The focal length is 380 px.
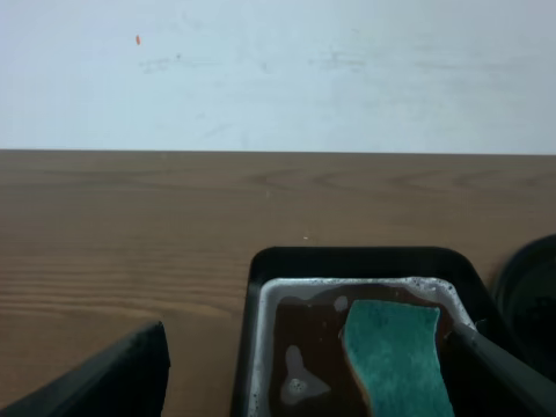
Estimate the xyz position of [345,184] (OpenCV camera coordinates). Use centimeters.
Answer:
(9.4, -3.3, 51.2)

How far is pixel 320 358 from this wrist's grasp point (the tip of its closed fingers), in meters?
0.189

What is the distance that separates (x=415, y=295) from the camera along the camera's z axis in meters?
0.313

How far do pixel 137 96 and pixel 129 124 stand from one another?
46mm

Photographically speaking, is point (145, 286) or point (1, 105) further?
point (1, 105)

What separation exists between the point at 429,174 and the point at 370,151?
0.105 meters

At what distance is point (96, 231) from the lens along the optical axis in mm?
424

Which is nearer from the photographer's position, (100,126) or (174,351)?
(174,351)

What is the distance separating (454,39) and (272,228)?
37.6 centimetres

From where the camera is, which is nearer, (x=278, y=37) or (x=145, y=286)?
(x=145, y=286)

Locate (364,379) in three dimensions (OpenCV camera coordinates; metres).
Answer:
(0.056, 0.110, 0.238)

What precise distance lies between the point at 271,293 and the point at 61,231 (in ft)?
0.839

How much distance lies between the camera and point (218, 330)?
0.303 m

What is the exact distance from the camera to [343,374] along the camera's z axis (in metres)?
0.256

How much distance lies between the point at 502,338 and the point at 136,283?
11.96 inches

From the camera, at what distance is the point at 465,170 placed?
0.548 m

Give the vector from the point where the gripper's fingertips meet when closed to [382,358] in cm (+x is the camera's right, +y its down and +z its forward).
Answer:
(6.3, 6.5, 14.8)

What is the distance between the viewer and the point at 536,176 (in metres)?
0.532

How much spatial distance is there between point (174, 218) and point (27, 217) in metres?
0.166

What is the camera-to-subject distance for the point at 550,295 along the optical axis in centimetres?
31.5

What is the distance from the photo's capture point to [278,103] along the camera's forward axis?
0.560 metres

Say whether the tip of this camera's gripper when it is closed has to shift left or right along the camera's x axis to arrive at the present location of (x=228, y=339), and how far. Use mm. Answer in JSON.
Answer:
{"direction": "left", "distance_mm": 44}

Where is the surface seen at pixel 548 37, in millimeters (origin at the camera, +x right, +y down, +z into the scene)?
(390, -247, 510)

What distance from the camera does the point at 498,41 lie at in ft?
1.681

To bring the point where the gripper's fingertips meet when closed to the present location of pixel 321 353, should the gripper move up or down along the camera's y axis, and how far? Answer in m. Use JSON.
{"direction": "down", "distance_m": 0.072}
